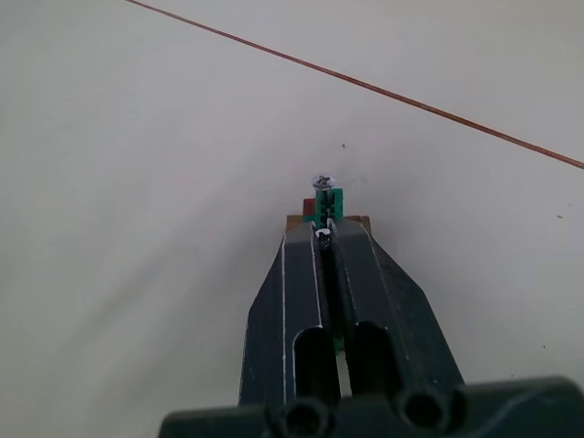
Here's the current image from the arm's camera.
What distance separates point [525, 368] from the camera?
10.5 cm
How far is point [329, 238] away from point [381, 191]?
5.3 cm
ok so point [191, 377] and point [204, 420], which one is further away from the camera in this shot
Point [191, 377]
In three-dimensional space, how far apart are point [166, 254] and point [397, 204]?
8.2 cm
From the camera's point of view, which is nearer: point [381, 191] or point [329, 238]?
Point [329, 238]
